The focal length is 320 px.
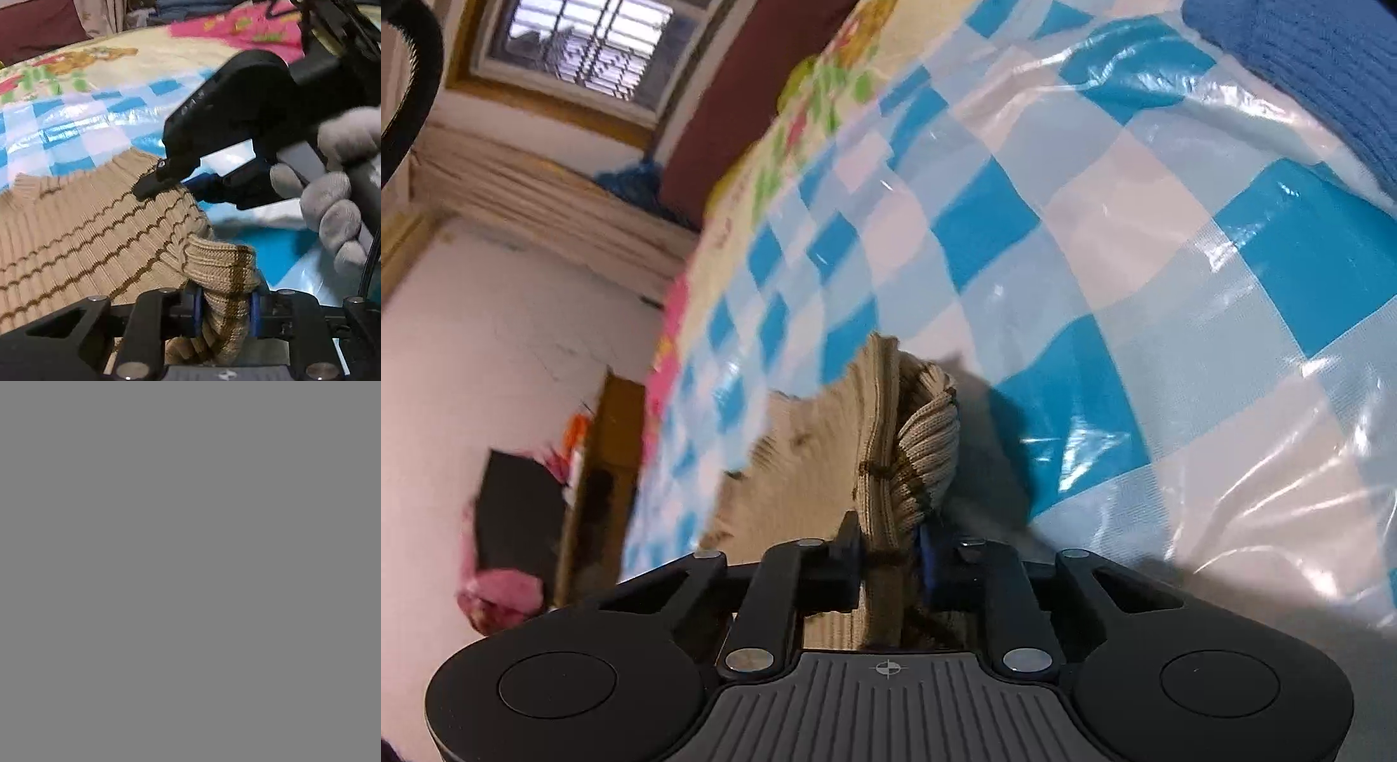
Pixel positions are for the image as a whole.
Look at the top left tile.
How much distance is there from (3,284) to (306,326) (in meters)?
0.22

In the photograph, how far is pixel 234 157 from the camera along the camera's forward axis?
1.179ft

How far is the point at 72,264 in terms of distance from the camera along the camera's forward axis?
0.732 feet

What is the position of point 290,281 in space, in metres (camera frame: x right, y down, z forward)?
(0.068, 0.063, 0.209)

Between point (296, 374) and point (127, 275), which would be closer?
point (296, 374)

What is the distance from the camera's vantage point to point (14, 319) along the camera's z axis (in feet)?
0.58

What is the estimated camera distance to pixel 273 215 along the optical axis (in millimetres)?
269

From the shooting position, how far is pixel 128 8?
5.891ft

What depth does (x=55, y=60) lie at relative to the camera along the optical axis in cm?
89.2

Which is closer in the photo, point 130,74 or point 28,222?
point 28,222

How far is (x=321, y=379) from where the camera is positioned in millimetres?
54

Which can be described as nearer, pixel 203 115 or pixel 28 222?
pixel 203 115

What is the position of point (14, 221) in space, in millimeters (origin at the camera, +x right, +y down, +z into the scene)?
(-171, 28, 277)

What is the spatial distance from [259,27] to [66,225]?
77.7cm

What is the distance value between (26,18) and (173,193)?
6.504ft

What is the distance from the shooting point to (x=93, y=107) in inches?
18.94

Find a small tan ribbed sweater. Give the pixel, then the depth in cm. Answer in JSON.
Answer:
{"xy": [21, 246], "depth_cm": 24.7}

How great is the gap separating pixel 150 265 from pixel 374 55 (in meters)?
0.19
